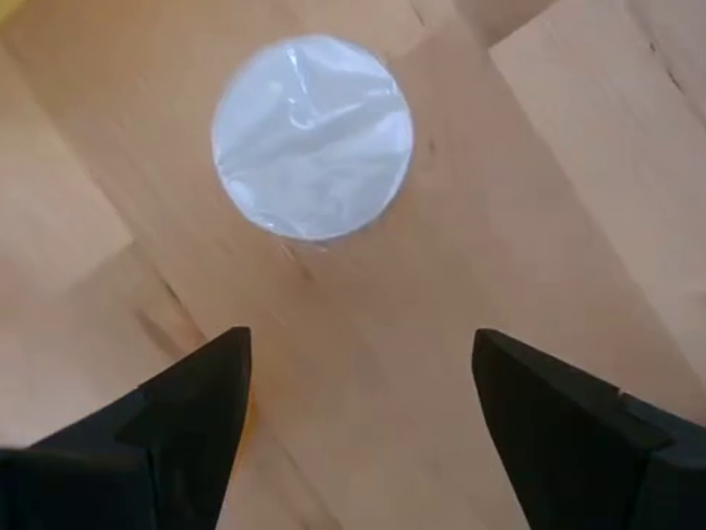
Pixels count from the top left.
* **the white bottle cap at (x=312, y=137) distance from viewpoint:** 15.7 centimetres
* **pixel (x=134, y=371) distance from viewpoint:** 17.8 centimetres
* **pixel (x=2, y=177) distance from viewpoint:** 16.9 centimetres
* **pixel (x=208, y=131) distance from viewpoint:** 16.6 centimetres
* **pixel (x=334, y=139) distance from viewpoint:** 15.7 centimetres
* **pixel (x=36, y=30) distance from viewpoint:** 16.2 centimetres
